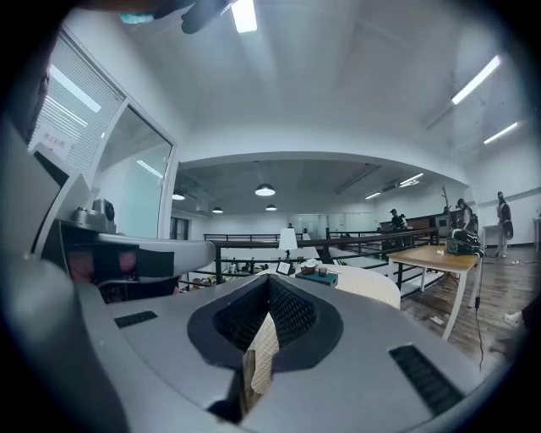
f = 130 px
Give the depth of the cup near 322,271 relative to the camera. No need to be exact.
2ft, roughly.
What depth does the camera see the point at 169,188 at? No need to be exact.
Maybe 5ft.
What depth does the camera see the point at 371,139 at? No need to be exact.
About 5ft.
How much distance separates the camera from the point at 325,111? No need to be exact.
Depth: 5ft.
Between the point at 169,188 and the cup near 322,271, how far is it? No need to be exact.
It comes to 6ft.
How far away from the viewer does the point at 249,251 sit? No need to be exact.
19ft.
